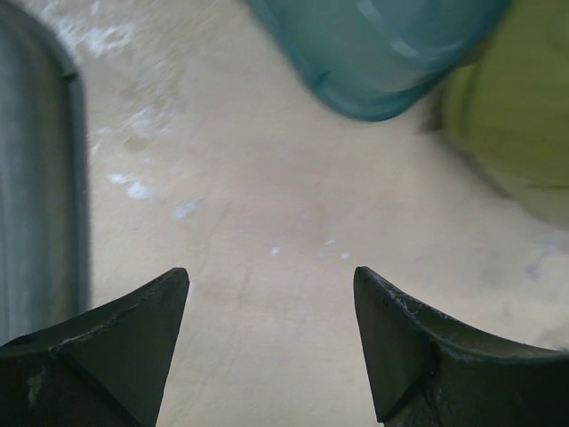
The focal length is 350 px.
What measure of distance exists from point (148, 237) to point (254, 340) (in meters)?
0.136

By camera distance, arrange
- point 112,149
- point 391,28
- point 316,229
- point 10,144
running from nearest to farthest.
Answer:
point 10,144
point 391,28
point 112,149
point 316,229

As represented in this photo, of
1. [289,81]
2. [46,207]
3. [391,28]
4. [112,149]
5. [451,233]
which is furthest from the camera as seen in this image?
[451,233]

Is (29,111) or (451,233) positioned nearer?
(29,111)

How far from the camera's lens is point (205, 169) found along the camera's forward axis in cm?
28.5

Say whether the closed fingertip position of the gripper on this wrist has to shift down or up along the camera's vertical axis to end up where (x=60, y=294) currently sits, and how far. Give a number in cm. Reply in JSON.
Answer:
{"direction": "down", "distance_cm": 2.8}

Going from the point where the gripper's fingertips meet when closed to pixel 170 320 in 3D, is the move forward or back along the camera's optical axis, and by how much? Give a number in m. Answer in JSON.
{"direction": "back", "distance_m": 0.024}

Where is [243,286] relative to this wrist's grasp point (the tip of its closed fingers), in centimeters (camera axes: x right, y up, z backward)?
(-3.3, -3.8, -16.3)

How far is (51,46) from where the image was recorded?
236mm

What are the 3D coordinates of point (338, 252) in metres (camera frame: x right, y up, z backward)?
(0.048, -0.035, -0.337)

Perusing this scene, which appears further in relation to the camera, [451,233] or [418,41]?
[451,233]

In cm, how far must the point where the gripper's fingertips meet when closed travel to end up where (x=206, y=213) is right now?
15.7

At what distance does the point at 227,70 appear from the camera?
0.279 m

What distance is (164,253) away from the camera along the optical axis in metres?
0.284

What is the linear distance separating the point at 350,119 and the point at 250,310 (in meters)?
0.198

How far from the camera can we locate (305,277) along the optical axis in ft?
1.079

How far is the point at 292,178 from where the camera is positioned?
31.0 cm

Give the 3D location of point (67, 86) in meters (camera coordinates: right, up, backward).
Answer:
(-0.156, 0.091, -0.240)

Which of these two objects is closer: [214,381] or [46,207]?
[46,207]

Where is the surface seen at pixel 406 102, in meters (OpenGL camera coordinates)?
(0.112, 0.108, -0.327)

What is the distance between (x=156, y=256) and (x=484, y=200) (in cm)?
34.8

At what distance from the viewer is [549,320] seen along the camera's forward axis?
455mm

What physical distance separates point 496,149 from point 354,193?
123 mm

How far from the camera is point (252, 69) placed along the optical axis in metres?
0.285

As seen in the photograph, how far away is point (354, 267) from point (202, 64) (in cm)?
22.9

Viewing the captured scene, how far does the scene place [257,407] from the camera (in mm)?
334

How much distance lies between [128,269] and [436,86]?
0.333 m
